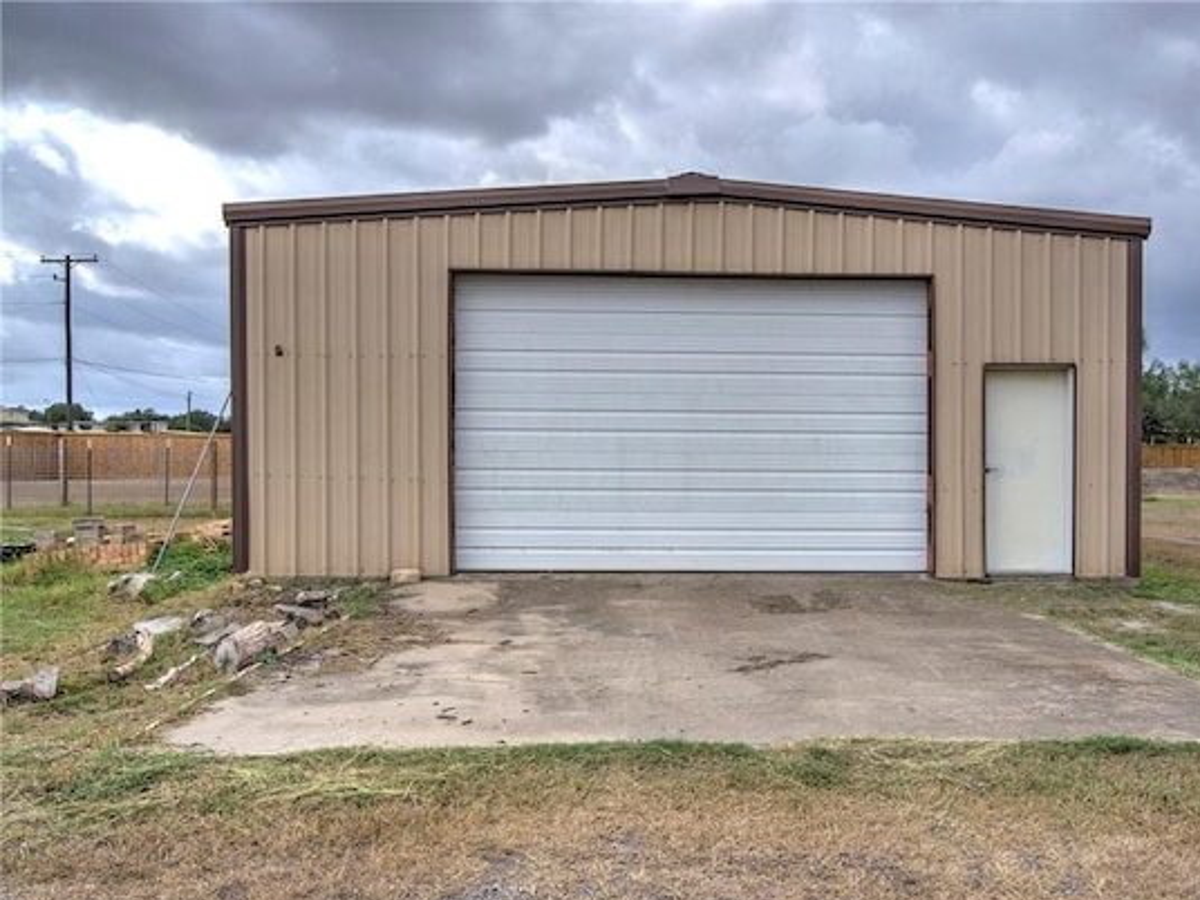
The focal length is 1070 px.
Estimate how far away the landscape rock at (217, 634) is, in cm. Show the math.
Opposite edges: (196, 645), (241, 625)
Actual size ≈ 33.5 cm
Size in the image = √((241 - 196)² + (645 - 625)²) = 49 px
Distance from the camera = focal length · actual size / size in the image = 1070 · 33.5 / 49 = 731.5 cm
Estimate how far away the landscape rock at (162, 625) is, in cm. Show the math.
Opposite edges: (134, 631), (186, 620)
Actual size ≈ 37.6 cm
Size in the image = √((186 - 134)² + (631 - 620)²) = 53 px
Distance from the camera = focal length · actual size / size in the image = 1070 · 37.6 / 53 = 759.1 cm
